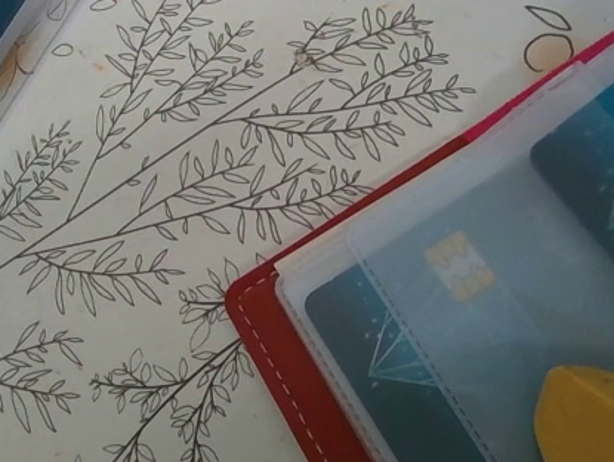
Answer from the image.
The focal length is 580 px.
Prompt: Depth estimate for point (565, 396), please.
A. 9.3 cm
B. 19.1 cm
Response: A.

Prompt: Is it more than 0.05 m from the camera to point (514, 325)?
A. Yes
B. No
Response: A.

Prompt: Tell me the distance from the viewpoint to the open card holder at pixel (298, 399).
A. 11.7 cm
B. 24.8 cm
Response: A.

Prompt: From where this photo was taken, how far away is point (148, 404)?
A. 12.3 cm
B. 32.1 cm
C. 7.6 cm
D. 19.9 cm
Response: A.

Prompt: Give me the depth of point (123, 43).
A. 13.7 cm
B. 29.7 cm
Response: A.

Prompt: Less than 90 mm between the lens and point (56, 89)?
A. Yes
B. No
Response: B.

